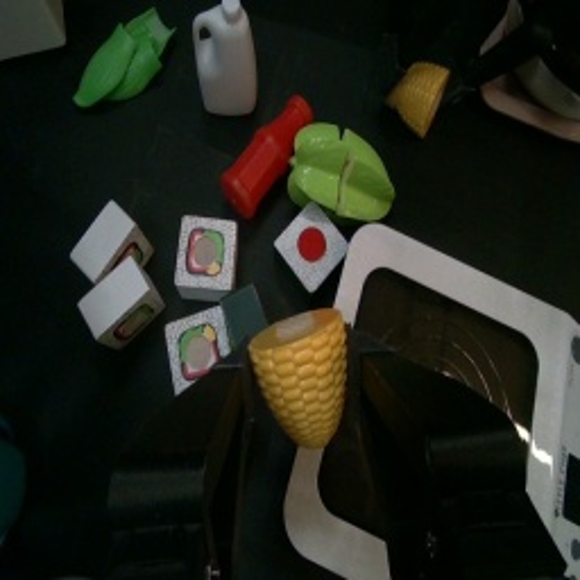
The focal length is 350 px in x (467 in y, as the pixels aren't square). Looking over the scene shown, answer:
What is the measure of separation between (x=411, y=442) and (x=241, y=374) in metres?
0.05

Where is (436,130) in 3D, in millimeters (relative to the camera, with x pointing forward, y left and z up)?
(279, -121, 97)

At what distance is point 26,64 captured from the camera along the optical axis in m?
0.27

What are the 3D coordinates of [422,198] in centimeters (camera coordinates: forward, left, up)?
(26.6, -10.5, 5.4)

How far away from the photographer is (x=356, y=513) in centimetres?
19.3

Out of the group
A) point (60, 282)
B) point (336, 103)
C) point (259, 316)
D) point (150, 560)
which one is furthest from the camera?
point (336, 103)

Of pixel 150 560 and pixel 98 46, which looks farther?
pixel 98 46

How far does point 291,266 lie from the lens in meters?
0.23

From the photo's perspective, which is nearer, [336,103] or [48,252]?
[48,252]

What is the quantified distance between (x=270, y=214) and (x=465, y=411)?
0.640ft

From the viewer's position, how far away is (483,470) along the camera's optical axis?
0.07 meters

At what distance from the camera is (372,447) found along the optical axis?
115 millimetres

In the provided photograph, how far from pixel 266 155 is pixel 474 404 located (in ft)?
0.63

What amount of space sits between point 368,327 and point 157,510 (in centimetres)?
16.6

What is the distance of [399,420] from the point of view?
0.284 feet

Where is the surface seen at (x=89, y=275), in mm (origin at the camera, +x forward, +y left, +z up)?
(206, 115, 8)

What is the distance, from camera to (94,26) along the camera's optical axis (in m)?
0.28

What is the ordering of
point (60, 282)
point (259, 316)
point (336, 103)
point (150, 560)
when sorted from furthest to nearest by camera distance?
point (336, 103) → point (60, 282) → point (259, 316) → point (150, 560)

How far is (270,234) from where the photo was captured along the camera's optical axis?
0.25m

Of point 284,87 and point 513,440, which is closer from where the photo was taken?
point 513,440

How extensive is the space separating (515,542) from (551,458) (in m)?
0.18

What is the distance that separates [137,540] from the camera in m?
0.07

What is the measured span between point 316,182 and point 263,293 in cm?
6.6
